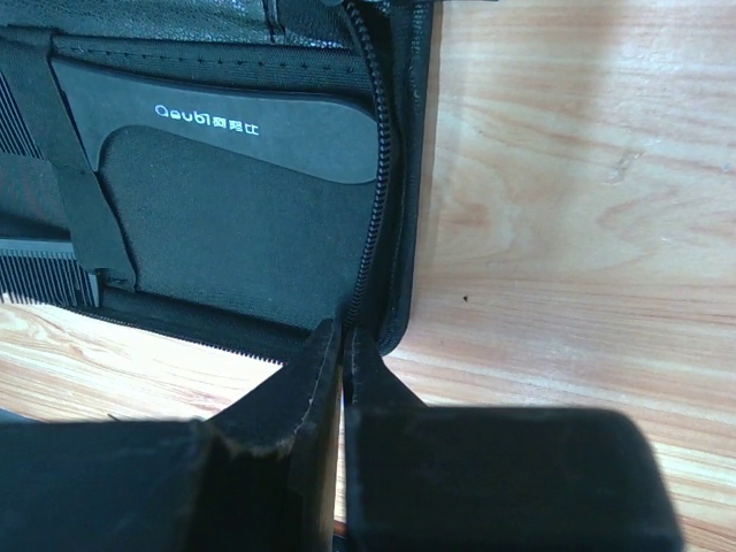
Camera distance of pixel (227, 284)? ~16.2 cm
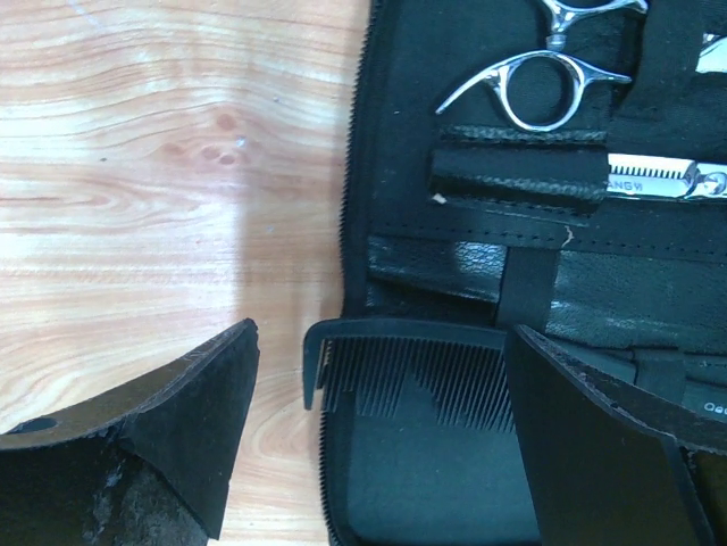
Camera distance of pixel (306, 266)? ~16.4 cm
